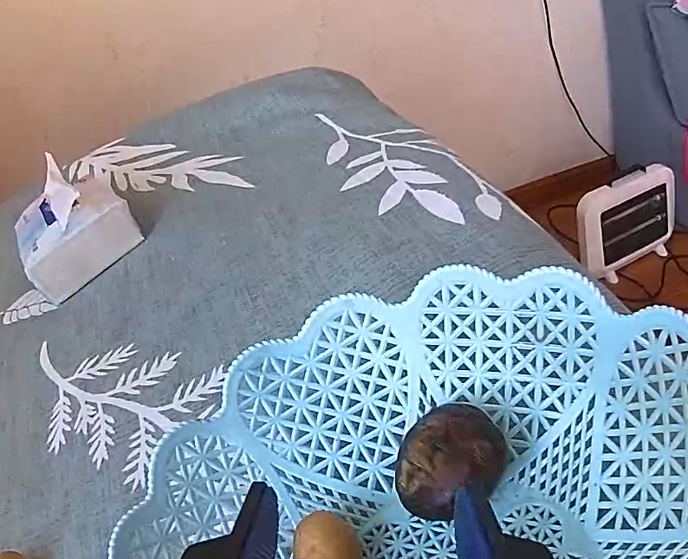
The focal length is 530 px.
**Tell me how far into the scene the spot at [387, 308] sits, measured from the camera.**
~0.199m

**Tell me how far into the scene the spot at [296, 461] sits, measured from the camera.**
~0.197m

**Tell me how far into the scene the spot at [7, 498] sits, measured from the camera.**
~0.250m

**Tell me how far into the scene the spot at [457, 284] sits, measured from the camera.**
~0.190m

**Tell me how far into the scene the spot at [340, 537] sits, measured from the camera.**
~0.167m

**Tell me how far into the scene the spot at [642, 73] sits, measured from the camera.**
~1.223m

